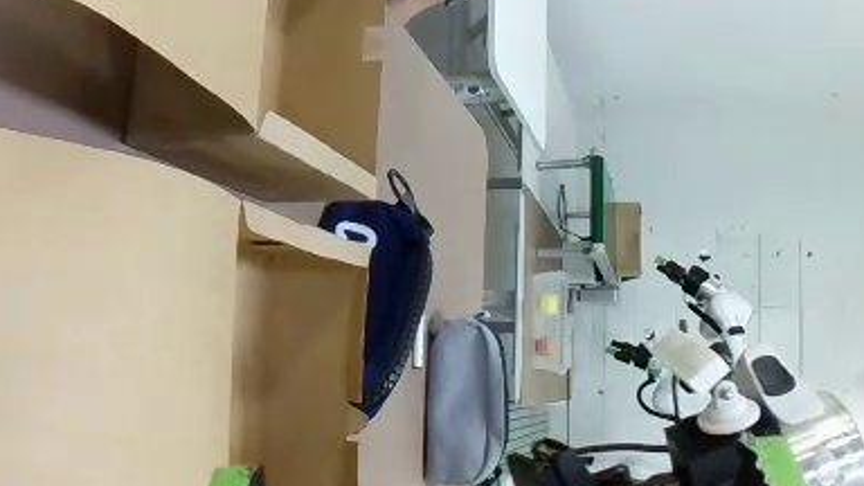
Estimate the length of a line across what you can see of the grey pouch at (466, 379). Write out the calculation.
Real span ≈ 20.8 cm
Opposite edges: (466, 320), (466, 484)
Apparent span = 484 − 320 = 164 px
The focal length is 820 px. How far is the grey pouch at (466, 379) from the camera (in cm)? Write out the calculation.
Depth = focal length × real span / apparent span = 820 × 20.8 / 164 = 104.0 cm
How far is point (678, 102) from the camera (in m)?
3.59
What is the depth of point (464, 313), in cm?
115.1
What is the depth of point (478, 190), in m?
1.23
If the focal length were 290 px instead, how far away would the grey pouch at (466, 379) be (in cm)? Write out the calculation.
Depth = focal length × real span / apparent span = 290 × 20.8 / 164 = 36.8 cm
